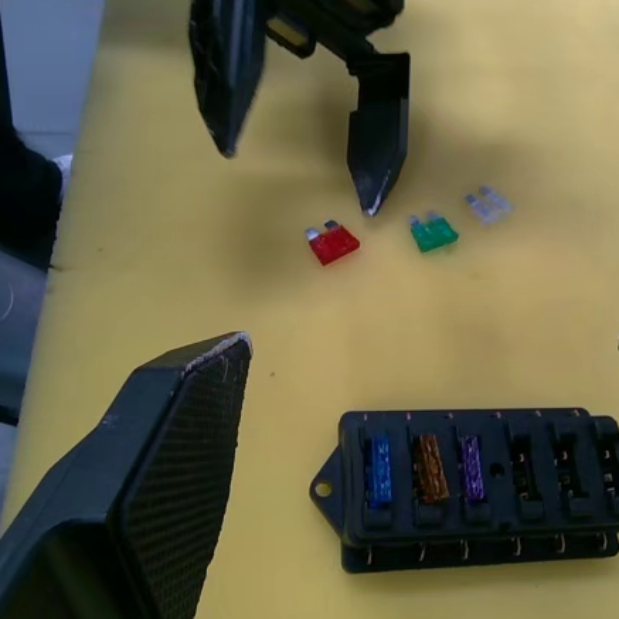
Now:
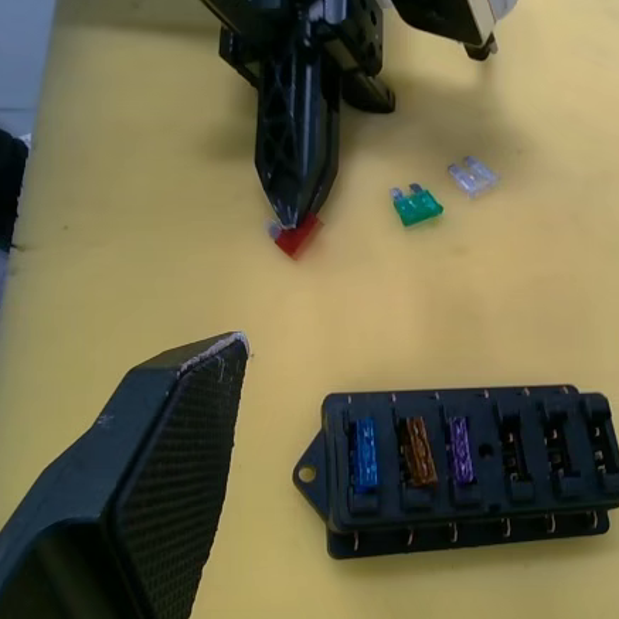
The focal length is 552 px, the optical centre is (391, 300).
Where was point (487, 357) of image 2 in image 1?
[501, 380]
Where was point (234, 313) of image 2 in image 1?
[257, 333]
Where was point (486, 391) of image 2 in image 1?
[498, 412]
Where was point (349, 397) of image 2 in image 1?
[365, 415]
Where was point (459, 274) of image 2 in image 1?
[474, 298]
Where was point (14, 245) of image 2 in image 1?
[53, 266]
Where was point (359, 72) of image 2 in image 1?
moved
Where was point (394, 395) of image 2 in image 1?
[409, 414]
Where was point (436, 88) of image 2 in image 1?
[454, 120]
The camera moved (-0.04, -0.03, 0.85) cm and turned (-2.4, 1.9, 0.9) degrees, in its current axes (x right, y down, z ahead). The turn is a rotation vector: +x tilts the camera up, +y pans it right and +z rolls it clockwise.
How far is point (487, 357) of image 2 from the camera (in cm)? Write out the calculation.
Match in image 1: (501, 380)
Lens distortion: small
Without the rotation = (501, 380) rotated by (2.4, -1.9, -0.9) degrees = (483, 355)
Disparity in x = 483 - 487 = -4 px, too small to triangulate
Depth ≈ 21.6 cm
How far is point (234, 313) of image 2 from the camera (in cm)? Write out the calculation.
Match in image 1: (257, 333)
Lens distortion: small
Without the rotation = (257, 333) rotated by (2.4, -1.9, -0.9) degrees = (238, 312)
Disparity in x = 238 - 234 = 4 px, too small to triangulate
Depth ≈ 20.1 cm
